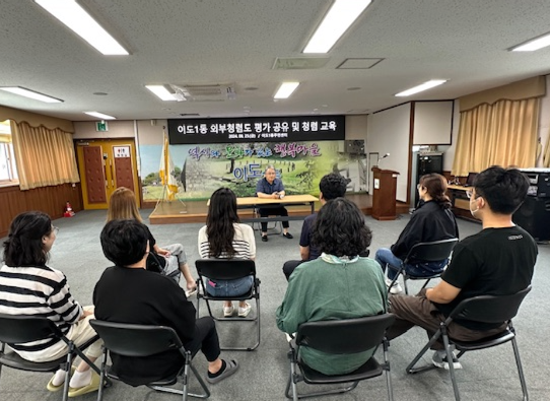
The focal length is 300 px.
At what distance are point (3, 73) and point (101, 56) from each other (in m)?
1.57

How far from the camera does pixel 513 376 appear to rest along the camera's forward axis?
190cm

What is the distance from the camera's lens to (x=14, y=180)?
623cm

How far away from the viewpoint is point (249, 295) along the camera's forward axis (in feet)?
7.25

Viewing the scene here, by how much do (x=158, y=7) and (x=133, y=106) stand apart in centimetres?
448

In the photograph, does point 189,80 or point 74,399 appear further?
point 189,80

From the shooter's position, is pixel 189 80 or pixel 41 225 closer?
pixel 41 225

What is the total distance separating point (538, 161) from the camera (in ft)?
16.7

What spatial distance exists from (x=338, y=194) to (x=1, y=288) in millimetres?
2156

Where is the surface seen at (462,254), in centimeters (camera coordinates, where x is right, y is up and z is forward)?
(90, -26, 149)

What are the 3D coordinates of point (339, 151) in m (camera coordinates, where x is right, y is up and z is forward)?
(1.87, 1.41, 9.00)

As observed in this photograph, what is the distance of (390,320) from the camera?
1.28 m

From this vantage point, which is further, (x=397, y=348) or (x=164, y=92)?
(x=164, y=92)

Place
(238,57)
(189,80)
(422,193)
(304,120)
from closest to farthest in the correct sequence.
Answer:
1. (422,193)
2. (238,57)
3. (189,80)
4. (304,120)

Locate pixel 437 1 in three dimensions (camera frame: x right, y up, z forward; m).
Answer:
(1.22, 1.49, 2.39)

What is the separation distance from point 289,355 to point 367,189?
8428 mm

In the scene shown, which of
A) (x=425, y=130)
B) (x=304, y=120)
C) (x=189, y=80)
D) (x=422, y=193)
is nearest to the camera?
(x=422, y=193)

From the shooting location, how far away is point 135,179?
8.58 metres

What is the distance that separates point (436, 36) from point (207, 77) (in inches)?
110

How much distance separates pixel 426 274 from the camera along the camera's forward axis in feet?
8.33

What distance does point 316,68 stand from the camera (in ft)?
13.1

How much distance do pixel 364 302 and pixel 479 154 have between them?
600 centimetres

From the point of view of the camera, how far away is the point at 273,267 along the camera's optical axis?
3.79 metres
